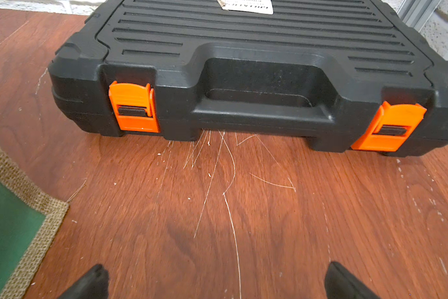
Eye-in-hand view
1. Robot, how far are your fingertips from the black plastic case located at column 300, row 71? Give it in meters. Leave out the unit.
0.177
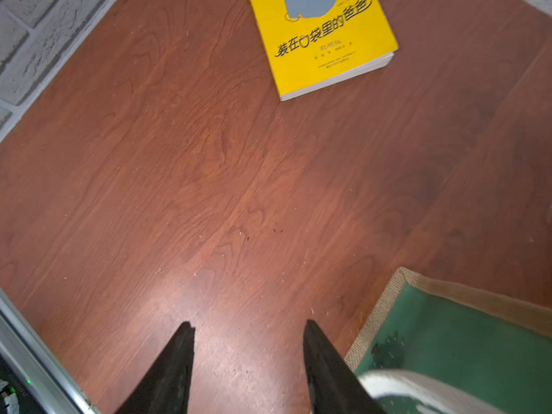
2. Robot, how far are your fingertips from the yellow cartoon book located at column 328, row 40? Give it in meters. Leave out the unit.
0.316
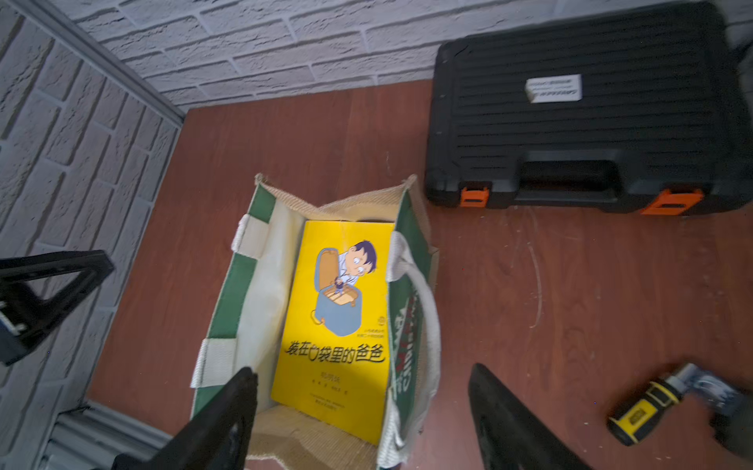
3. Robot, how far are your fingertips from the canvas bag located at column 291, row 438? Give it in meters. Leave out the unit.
0.196
